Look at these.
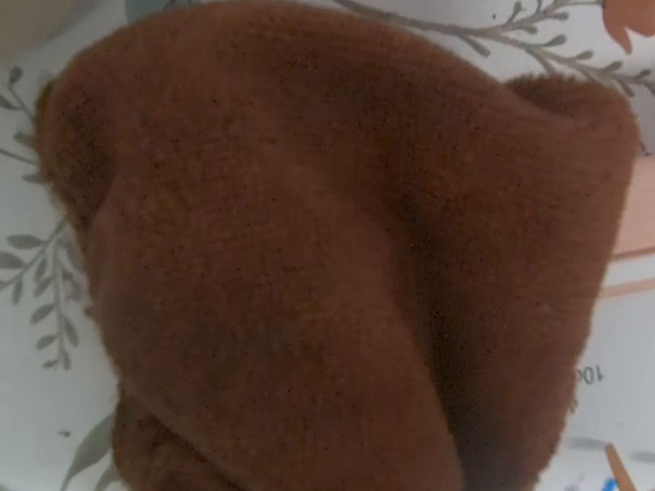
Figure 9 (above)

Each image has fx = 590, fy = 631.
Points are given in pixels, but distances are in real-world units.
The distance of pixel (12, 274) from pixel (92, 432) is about 0.030 m.
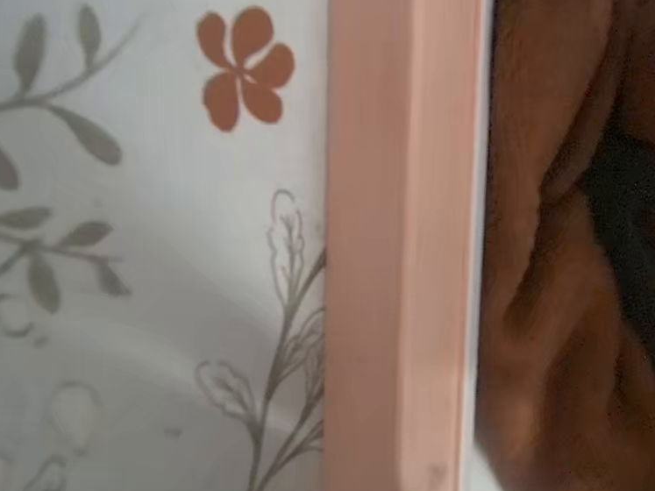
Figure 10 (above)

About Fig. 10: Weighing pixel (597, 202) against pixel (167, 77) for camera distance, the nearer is pixel (167, 77).
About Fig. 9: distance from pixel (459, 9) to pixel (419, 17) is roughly 0.008 m
